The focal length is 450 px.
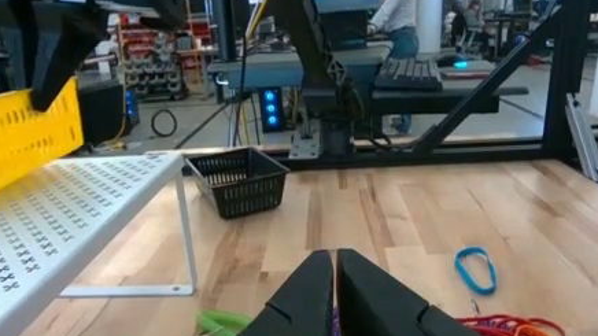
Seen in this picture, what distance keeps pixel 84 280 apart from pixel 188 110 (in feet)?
13.83

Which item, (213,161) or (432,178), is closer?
(432,178)

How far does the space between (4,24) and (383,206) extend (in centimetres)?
45.4

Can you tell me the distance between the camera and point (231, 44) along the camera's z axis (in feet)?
4.00

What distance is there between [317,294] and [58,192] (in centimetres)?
29.9

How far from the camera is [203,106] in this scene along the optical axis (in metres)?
4.47

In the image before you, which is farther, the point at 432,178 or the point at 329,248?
the point at 432,178

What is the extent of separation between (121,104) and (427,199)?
4326mm

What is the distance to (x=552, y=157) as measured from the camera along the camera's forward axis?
733 mm

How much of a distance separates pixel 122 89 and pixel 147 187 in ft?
14.62

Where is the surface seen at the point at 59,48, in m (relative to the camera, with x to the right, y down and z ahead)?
(-0.172, -0.086, 0.320)

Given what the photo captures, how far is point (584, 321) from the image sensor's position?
0.35 metres

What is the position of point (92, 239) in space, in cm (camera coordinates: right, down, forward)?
(-11.6, 4.0, 24.6)

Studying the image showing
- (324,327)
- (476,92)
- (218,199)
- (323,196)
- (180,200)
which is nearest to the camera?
(324,327)

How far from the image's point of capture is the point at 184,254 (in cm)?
50.5

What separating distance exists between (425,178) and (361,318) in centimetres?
62.8

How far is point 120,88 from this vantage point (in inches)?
172.71

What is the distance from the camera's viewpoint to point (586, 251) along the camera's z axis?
45.3cm

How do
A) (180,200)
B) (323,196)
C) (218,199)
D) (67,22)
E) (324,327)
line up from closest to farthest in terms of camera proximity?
1. (324,327)
2. (67,22)
3. (180,200)
4. (218,199)
5. (323,196)

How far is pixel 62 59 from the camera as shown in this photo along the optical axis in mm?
326

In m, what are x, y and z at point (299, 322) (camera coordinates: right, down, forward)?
(0.000, 0.024, 0.067)

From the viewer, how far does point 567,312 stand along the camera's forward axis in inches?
14.26
